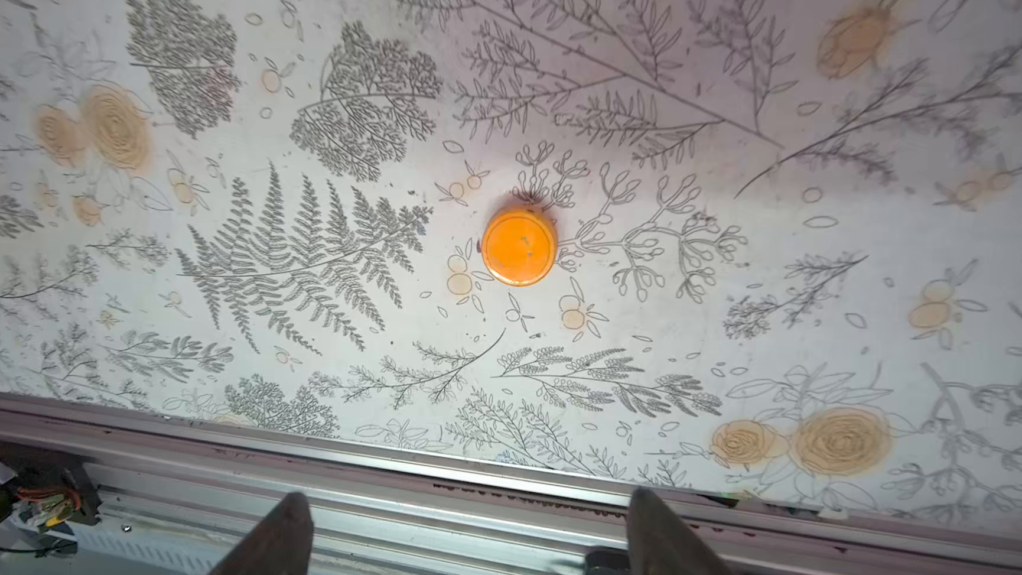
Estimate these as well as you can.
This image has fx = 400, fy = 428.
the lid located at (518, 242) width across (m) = 0.04
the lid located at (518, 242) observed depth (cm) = 19
